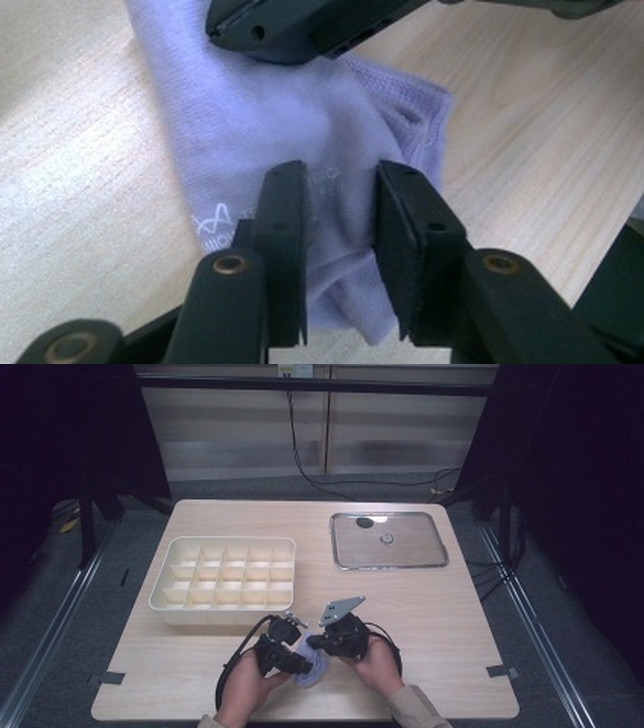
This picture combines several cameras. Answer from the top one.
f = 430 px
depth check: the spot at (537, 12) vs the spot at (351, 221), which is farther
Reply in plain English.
Farther: the spot at (537, 12)
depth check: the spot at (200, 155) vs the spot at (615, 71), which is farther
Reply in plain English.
Farther: the spot at (615, 71)
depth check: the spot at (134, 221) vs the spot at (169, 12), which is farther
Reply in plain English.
Farther: the spot at (134, 221)
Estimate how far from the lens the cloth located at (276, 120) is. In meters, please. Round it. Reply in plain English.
It's roughly 0.09 m from the lens.
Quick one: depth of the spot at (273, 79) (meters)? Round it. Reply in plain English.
Approximately 0.09 m.
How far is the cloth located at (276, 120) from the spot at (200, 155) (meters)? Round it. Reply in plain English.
approx 0.02 m
